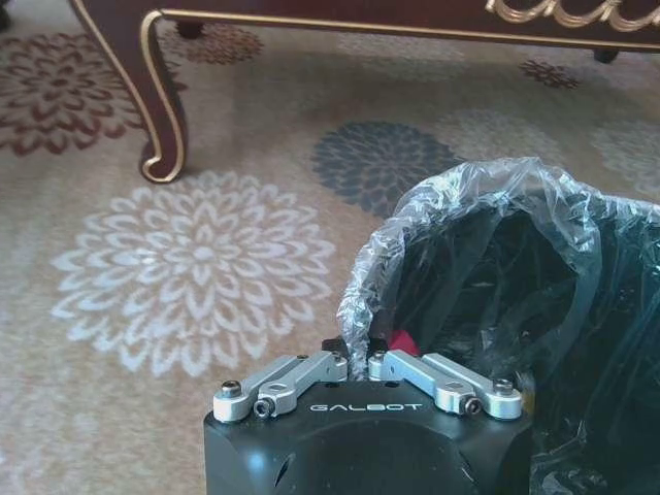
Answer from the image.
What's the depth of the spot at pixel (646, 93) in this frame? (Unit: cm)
In camera coordinates, the spot at pixel (646, 93) has a depth of 141.5 cm.
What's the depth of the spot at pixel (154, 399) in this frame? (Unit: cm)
In camera coordinates, the spot at pixel (154, 399) has a depth of 53.2 cm.
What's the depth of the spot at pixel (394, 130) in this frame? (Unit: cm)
In camera coordinates, the spot at pixel (394, 130) has a depth of 104.9 cm.
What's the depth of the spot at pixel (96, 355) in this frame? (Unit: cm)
In camera coordinates, the spot at pixel (96, 355) has a depth of 56.3 cm.
